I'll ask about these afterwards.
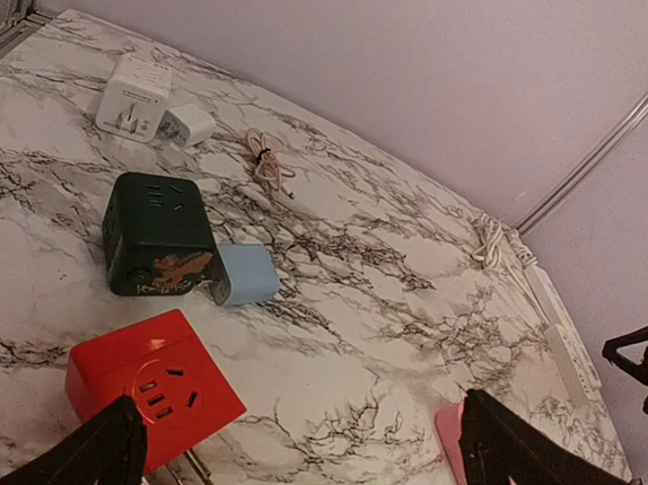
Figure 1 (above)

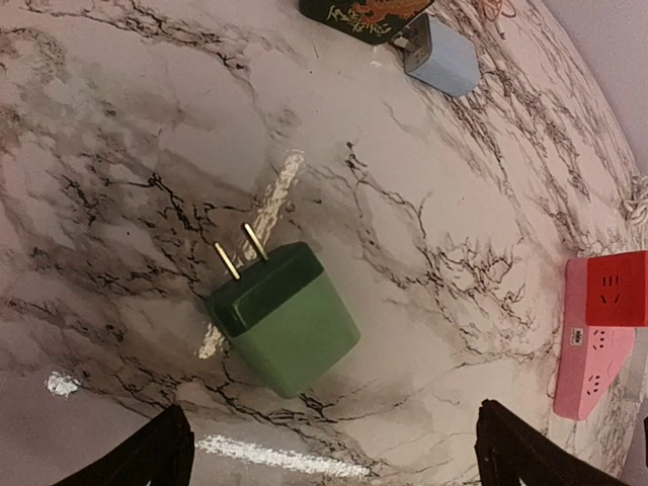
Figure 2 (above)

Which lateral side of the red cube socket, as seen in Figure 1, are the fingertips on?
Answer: right
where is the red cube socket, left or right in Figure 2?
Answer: right
